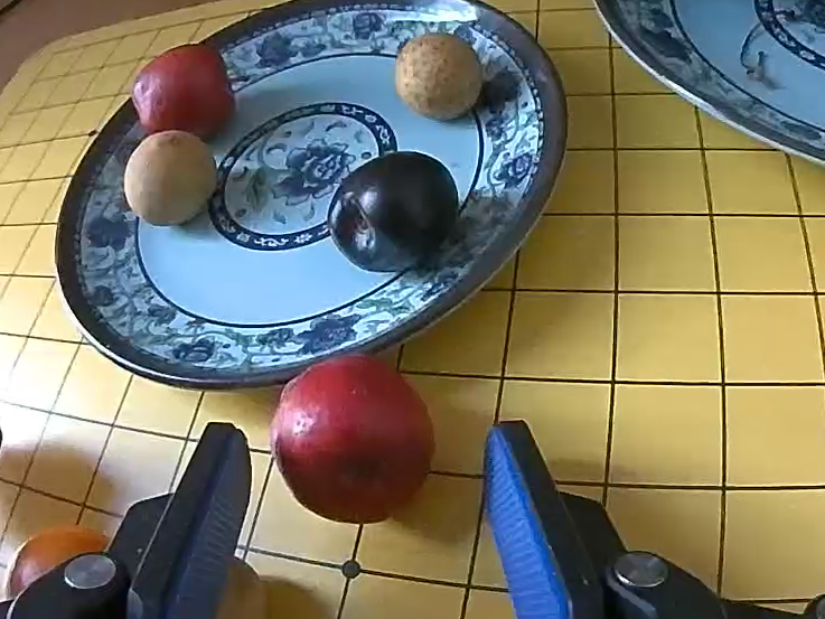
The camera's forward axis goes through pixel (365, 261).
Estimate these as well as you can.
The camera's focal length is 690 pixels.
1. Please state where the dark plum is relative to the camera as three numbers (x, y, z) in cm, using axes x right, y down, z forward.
(0.5, -1.1, 14.3)
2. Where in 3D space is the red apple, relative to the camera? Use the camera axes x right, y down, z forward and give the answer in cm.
(-0.3, 3.0, 11.4)
